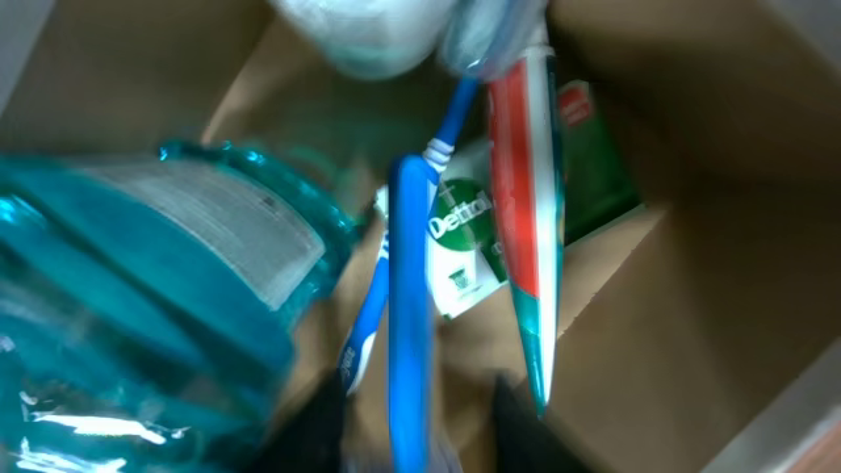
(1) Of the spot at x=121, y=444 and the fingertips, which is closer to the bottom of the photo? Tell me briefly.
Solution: The spot at x=121, y=444 is closer to the bottom edge than the fingertips.
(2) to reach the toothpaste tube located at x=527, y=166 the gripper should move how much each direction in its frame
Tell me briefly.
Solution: About 33 mm right, 35 mm up and 55 mm forward.
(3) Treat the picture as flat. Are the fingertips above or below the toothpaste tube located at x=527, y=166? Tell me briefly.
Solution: The fingertips appear below the toothpaste tube located at x=527, y=166 in the picture.
